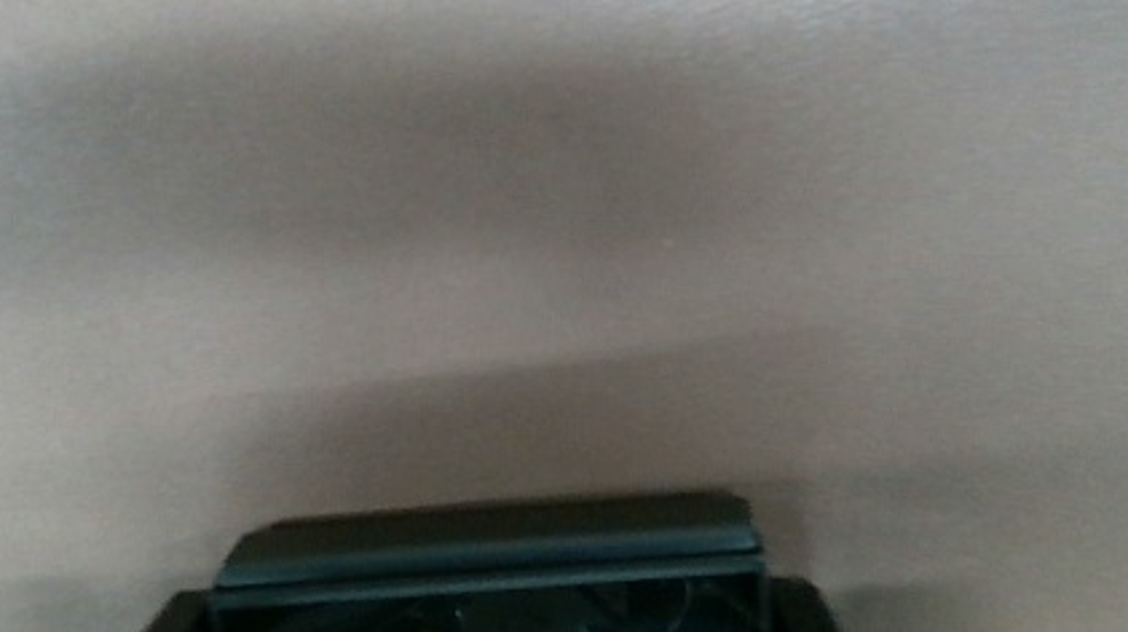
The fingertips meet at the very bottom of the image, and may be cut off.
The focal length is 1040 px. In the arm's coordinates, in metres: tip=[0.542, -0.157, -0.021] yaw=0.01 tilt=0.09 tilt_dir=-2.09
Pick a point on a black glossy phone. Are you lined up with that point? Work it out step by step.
Black glossy phone: pixel (480, 555)
Going straight down, the gripper lands at: (498, 617)
Error right in the picture ≈ 0.001 m
Error up in the picture ≈ 0.026 m
Picture right, in the arm's axes = (cos(yaw), sin(yaw)) = (cos(0.01), sin(0.01)) = (1.000, 0.010)
Picture up, in the arm's axes = (-sin(yaw), cos(yaw)) = (-0.010, 1.000)
Move = error right * picture right + error up * picture up = 0.001 * (1.000, 0.010) + 0.026 * (-0.010, 1.000) = (0.001, 0.026) m
New position = tip + move = (0.542, -0.157) + (0.001, 0.026) = (0.543, -0.131) m
Distance to move = sqrt(0.001^2 + 0.026^2) = 0.026 m
Lined up (within 0.02 m)? 0.026 >= 0.02, so no
